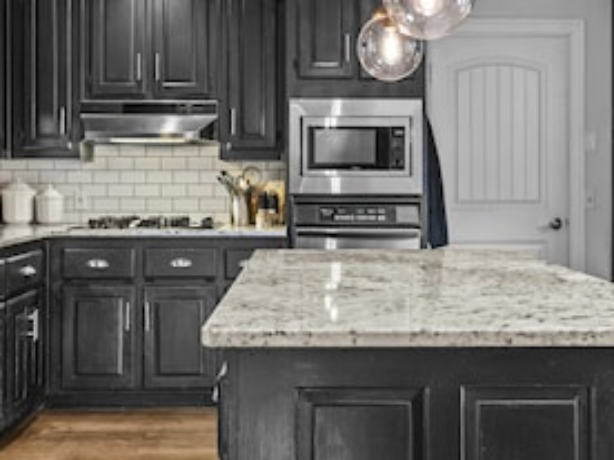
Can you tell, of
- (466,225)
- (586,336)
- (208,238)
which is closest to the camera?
(586,336)

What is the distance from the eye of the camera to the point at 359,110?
4.71 m

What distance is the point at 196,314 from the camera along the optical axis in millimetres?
4662

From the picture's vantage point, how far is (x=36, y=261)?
437 centimetres

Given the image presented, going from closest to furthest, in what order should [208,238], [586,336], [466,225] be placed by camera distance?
[586,336]
[208,238]
[466,225]

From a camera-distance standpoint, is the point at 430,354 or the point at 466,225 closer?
the point at 430,354

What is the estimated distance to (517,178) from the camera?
549cm

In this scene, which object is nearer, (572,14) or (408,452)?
(408,452)

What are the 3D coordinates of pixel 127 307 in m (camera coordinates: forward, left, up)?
(4.64, 0.93, -0.40)

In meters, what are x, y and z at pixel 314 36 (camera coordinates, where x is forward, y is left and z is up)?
(4.71, -0.04, 1.03)

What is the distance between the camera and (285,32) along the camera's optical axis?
477cm

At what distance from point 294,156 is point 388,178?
0.51 m

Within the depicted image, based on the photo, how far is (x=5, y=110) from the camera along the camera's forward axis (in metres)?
4.87

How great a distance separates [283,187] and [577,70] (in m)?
1.96

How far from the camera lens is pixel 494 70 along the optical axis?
17.9ft

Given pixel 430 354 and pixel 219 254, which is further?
pixel 219 254

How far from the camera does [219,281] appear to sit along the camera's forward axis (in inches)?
183

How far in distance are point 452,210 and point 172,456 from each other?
96.7 inches

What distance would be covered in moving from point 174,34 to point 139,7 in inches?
9.8

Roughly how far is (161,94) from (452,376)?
366 cm

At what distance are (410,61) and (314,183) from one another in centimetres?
177

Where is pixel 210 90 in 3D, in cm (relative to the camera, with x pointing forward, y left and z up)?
(496, 54, 79)

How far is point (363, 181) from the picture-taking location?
15.5 ft
